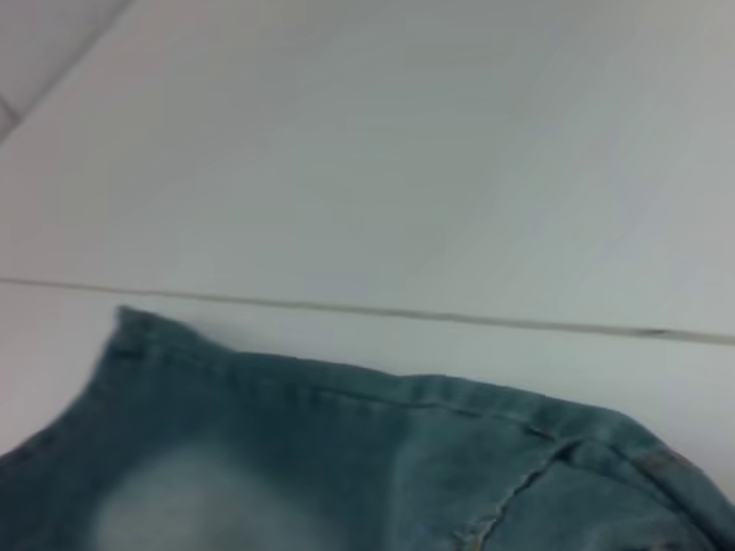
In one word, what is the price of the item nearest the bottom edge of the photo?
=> Unknown
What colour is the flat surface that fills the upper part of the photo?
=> White or pale grey
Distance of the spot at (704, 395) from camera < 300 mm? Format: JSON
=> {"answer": false}
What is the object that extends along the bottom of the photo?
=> It is a denim garment.
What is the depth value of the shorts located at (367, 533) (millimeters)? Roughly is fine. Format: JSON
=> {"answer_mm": 410}
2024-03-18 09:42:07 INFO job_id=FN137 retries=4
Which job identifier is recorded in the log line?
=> FN137
